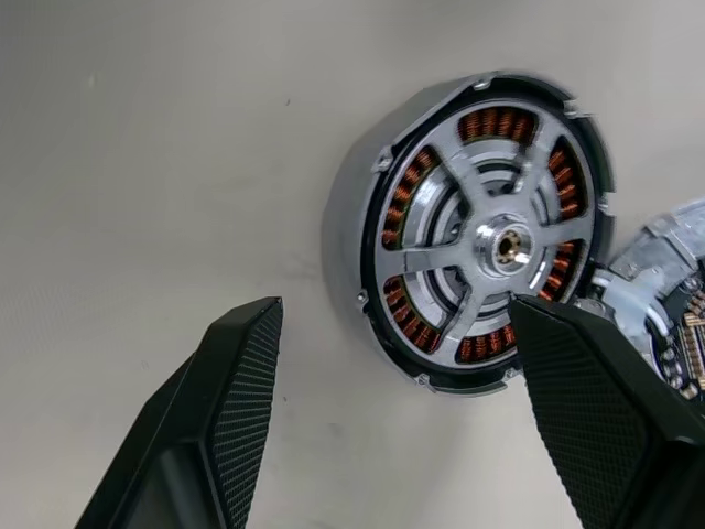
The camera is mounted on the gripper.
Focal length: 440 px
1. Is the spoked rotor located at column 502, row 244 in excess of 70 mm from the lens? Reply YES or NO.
YES
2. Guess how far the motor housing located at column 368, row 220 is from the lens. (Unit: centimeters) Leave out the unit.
12.9
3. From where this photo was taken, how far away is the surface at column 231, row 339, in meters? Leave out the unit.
0.073
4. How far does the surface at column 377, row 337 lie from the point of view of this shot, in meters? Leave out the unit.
0.134
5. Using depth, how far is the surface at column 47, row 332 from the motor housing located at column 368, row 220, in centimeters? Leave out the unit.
9.3
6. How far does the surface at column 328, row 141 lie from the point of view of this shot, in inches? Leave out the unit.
5.2
